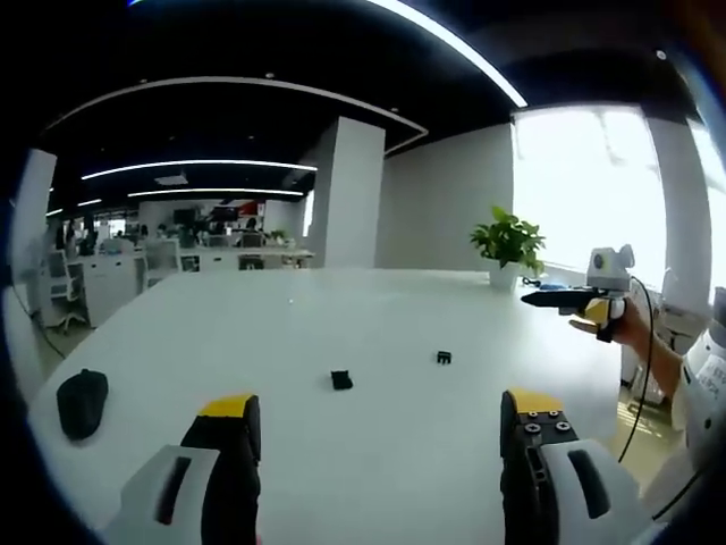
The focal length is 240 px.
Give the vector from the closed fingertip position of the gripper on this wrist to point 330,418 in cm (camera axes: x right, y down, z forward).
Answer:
(-3.5, 6.7, 6.2)

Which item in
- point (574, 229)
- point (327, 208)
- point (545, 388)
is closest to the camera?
point (545, 388)

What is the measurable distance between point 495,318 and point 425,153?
3399mm

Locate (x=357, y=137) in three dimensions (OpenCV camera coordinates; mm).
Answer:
(-213, -1971, 2794)

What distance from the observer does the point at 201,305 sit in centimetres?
42.4

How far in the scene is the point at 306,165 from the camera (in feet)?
13.440

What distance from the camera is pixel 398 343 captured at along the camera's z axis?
36.3 centimetres

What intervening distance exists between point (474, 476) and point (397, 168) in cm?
423.4

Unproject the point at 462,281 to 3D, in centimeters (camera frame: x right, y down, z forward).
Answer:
(43.6, -1.9, 113.0)

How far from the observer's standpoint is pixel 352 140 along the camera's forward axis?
276.0 centimetres

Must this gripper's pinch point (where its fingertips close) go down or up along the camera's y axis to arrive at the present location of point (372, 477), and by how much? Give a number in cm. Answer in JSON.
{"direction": "down", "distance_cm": 8.1}

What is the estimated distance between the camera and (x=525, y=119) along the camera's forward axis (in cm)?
177.4

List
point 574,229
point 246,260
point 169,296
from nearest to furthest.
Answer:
point 169,296 → point 574,229 → point 246,260

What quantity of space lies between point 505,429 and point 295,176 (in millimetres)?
5582

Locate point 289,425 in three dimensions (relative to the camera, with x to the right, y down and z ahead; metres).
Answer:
(-0.071, 0.118, 0.169)

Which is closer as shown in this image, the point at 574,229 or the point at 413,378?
the point at 413,378

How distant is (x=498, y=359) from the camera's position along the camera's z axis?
313 mm

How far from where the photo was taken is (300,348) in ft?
1.033

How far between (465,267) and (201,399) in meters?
2.907

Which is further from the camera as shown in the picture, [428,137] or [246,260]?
[428,137]

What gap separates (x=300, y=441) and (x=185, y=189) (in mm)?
6087

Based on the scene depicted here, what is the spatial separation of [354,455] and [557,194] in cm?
256.3

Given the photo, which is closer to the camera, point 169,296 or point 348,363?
point 348,363

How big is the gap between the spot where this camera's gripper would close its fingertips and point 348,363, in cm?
17.3

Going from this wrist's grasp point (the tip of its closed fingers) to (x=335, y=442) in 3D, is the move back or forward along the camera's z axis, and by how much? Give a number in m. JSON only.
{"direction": "forward", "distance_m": 0.033}

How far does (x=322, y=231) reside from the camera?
2950mm

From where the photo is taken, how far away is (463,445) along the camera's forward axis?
0.155 metres
